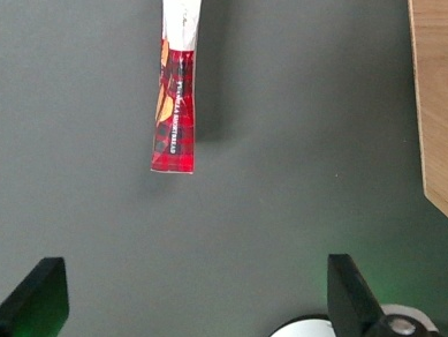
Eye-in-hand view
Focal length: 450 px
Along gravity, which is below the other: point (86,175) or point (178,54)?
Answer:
Point (86,175).
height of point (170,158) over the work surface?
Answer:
4.1 inches.
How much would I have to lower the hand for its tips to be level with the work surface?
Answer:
14.3 inches.
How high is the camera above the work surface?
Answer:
20.0 inches.
